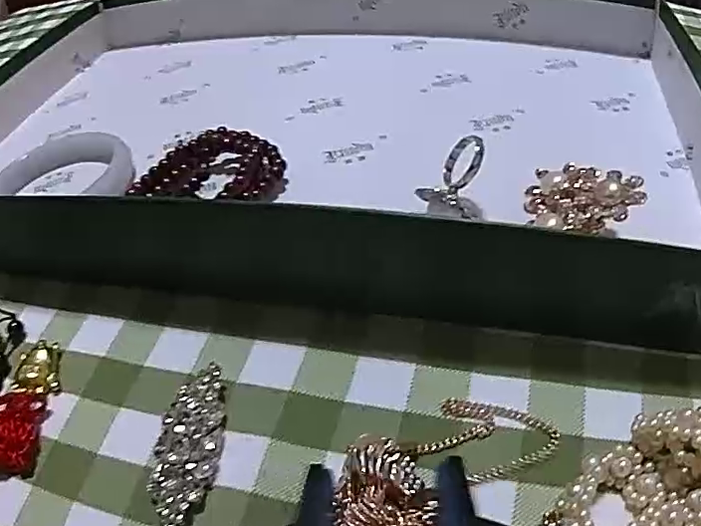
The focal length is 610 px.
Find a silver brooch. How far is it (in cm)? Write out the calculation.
Location: (186, 454)
Edge pixels: (156, 443), (220, 456)
Size in the image = √((220 - 156)² + (456 - 443)²) = 65 px
Real size ≈ 1.5 cm
Distance from the camera = focal length × real size / size in the image = 610 × 1.5 / 65 = 14.1 cm
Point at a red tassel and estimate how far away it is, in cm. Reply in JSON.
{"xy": [3, 445], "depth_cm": 13.3}
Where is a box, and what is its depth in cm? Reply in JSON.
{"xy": [362, 73], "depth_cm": 26.8}
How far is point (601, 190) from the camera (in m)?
0.17
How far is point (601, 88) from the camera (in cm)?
25.1
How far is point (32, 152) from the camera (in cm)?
22.7
